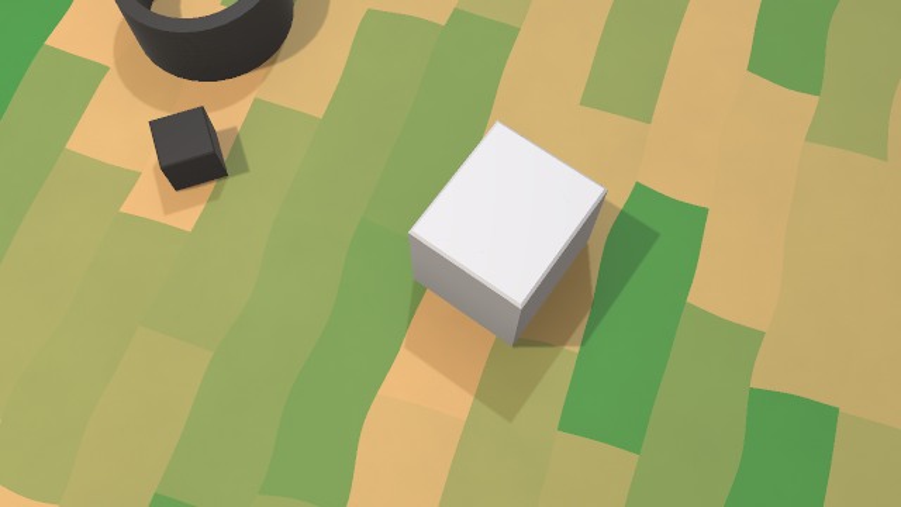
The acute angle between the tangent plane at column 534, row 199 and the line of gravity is 90°.
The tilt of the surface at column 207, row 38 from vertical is 0°.
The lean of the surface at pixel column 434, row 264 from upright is 0°.
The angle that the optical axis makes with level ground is 69°.
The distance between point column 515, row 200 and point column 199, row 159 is 0.170 m.
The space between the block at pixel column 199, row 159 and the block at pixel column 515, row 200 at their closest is 0.118 m.
